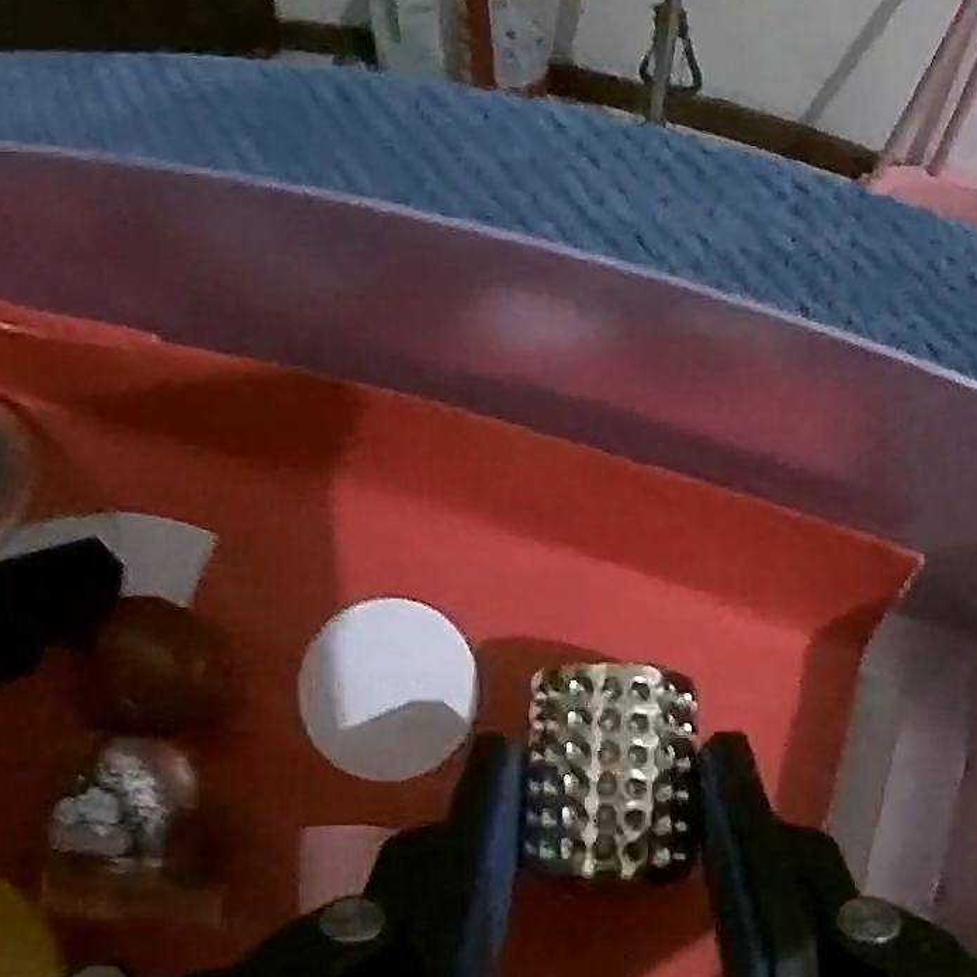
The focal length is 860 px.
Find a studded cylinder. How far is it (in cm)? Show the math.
Location: (613, 790)
Endpoints: (605, 882), (616, 662)
Span in pixels = sqrt((616 - 605)**2 + (882 - 662)**2) = 220 px
True span ~ 3.1 cm
Depth = focal length * true span / span in pixels = 860 * 3.1 / 220 = 12.1 cm
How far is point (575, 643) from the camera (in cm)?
14.5
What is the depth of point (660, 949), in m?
0.128
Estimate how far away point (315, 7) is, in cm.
115.8
